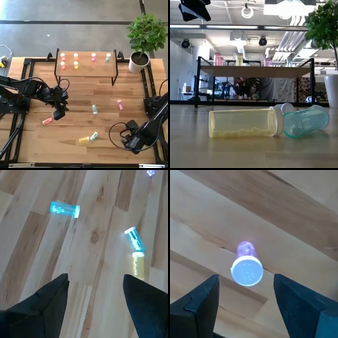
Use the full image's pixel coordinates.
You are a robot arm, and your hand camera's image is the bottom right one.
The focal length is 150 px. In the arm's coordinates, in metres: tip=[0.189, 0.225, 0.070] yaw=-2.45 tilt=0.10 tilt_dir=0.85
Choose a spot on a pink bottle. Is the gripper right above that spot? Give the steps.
Pink bottle: pixel (246, 266)
Spot straight below the gripper: (249, 273)
Offset right in the image ≈ -0.003 m
Offset up in the image ≈ 0.005 m
Image right, in the arm's axes = (cos(yaw), sin(yaw)) = (cos(-2.45), sin(-2.45)) = (-0.770, -0.638)
Image up, in the arm's axes = (-sin(yaw), cos(yaw)) = (0.638, -0.770)
Move = offset right · image right + offset up · image up = -0.003 · (-0.770, -0.638) + 0.005 · (0.638, -0.770) = (0.005, -0.002) m
Target = tip + move = (0.189, 0.225) + (0.005, -0.002) = (0.194, 0.223) m
Distance to move = √(0.005² + (-0.002)²) = 0.005 m
Lined up (within 0.02 m)? 0.005 < 0.02, so yes
